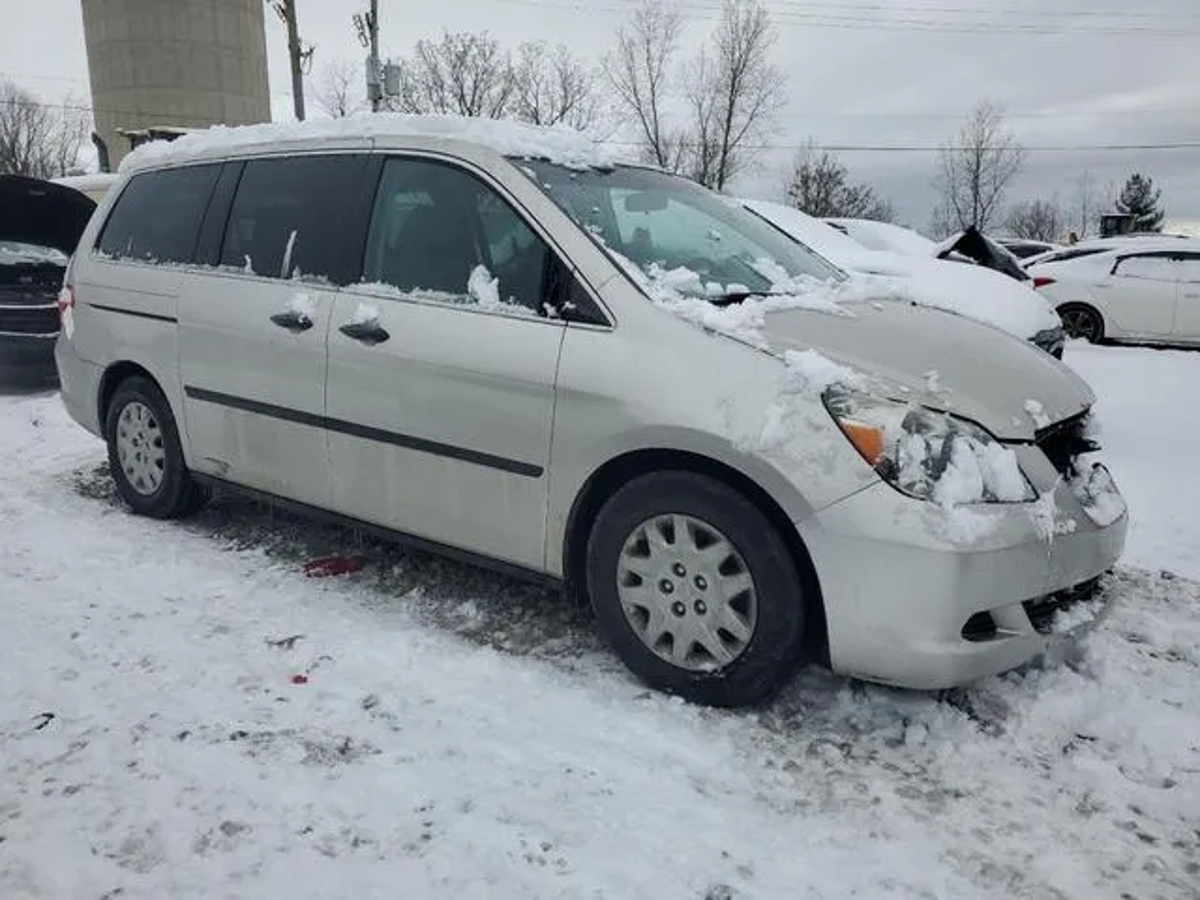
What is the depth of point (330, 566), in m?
4.320
